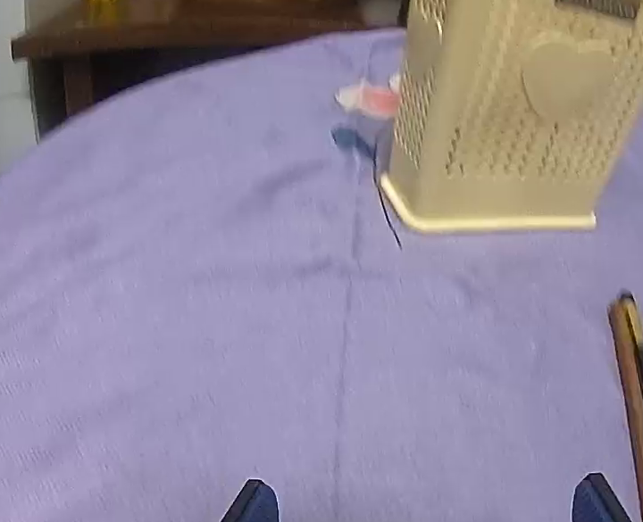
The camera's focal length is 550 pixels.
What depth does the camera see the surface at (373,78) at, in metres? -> Its depth is about 0.496 metres.
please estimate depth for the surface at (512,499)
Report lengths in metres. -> 0.166 metres.
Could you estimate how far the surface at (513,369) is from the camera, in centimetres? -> 21.6 centimetres, roughly.
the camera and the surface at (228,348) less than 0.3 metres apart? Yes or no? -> Yes.
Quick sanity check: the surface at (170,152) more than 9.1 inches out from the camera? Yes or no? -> Yes.
